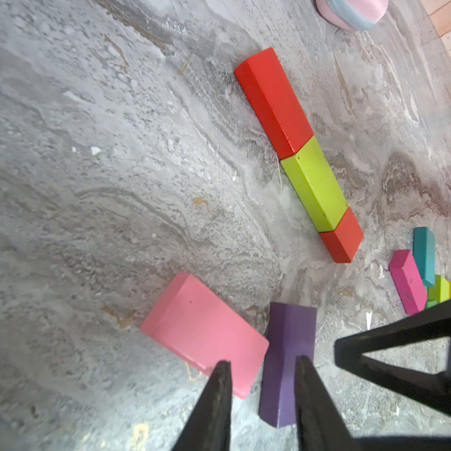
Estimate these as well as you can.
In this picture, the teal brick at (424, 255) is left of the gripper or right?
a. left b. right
b

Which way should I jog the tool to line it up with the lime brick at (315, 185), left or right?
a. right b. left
a

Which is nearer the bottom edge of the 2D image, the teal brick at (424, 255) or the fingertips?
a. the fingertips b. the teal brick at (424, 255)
a

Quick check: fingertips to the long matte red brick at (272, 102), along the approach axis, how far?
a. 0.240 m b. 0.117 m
b

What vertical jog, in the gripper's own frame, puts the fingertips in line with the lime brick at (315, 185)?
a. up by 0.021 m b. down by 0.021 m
a

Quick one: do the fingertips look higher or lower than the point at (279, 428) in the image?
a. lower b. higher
b

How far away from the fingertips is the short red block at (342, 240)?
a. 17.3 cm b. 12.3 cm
b

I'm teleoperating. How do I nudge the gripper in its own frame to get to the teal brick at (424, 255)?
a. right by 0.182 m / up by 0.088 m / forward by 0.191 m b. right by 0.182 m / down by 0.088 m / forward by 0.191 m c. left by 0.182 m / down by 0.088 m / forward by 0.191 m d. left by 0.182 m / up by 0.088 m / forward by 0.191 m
b

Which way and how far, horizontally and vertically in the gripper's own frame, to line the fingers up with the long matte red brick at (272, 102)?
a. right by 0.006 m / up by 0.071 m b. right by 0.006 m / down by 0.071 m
a

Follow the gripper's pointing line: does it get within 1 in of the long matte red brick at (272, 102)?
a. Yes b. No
b

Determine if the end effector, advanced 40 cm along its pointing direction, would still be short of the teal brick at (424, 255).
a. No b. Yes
a

